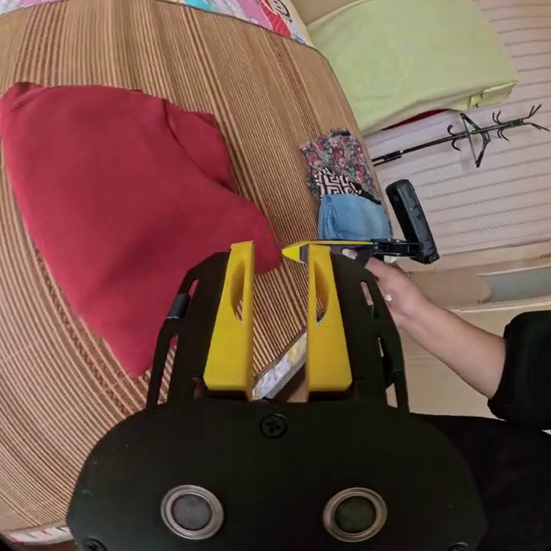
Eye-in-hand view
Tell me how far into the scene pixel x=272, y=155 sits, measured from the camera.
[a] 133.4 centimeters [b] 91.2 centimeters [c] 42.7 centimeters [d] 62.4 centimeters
c
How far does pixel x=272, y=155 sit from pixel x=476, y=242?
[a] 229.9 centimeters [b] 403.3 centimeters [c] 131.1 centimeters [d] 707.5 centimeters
a
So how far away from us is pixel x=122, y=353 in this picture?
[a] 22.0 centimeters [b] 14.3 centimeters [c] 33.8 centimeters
a
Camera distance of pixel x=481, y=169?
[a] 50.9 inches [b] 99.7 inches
a
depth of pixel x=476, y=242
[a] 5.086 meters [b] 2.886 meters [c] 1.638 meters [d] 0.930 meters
c
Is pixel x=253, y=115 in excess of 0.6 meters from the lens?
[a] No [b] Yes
a
